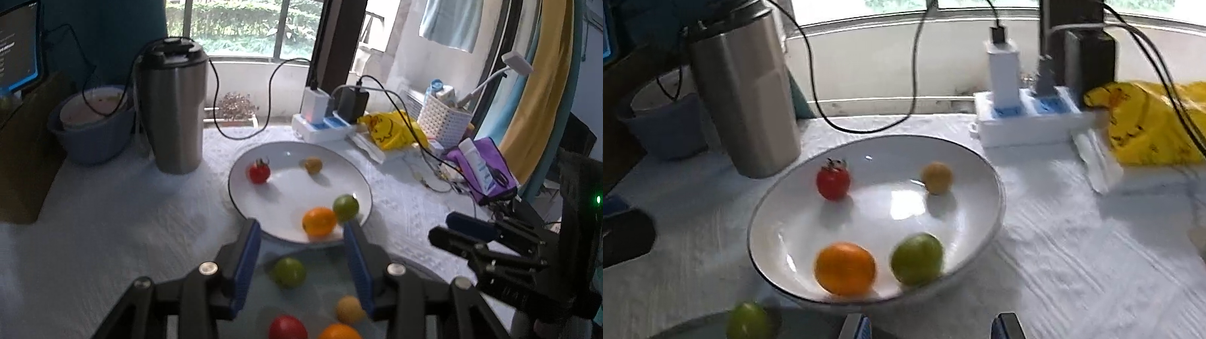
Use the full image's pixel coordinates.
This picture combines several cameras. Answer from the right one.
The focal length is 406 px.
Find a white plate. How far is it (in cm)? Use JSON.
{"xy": [969, 169], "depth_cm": 30.1}
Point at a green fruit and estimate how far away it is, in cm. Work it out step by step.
Pixel: (917, 258)
Edge pixels: (890, 270), (944, 251)
Span in the image = sqrt((944 - 890)^2 + (270 - 251)^2) = 57 px
Real span ≈ 3.3 cm
Depth = focal length * real span / span in the image = 406 * 3.3 / 57 = 23.5 cm
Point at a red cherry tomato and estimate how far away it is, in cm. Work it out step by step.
Pixel: (832, 181)
Edge pixels: (833, 159), (833, 201)
Span in the image = 201 - 159 = 42 px
Real span ≈ 3.3 cm
Depth = focal length * real span / span in the image = 406 * 3.3 / 42 = 31.9 cm
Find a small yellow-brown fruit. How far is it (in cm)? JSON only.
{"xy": [937, 177], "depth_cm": 29.7}
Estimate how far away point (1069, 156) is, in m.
0.34
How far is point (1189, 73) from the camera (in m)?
1.56
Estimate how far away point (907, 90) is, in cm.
196.9
